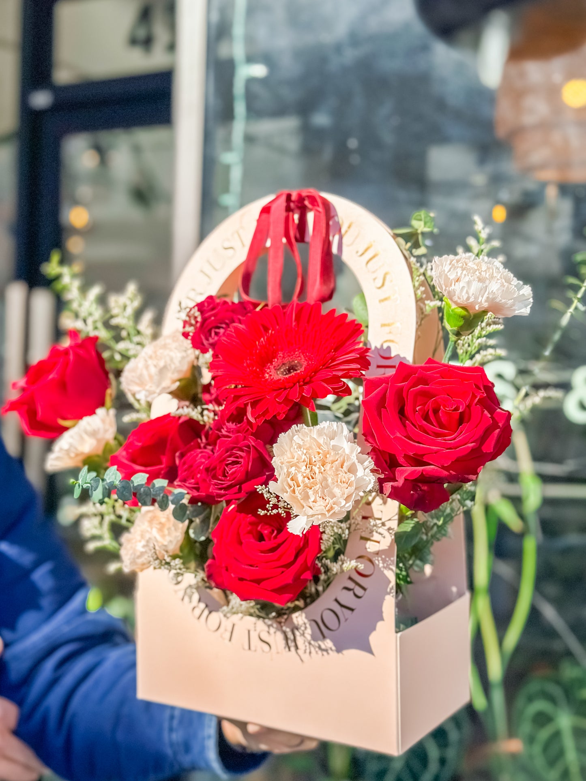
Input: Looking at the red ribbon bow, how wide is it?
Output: 6.1cm
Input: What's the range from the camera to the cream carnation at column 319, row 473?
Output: 60.3cm
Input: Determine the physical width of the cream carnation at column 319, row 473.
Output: 6.7cm
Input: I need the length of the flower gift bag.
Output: 35.4cm
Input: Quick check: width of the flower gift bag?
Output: 19.9cm
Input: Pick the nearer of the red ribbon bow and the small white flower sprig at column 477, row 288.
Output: the small white flower sprig
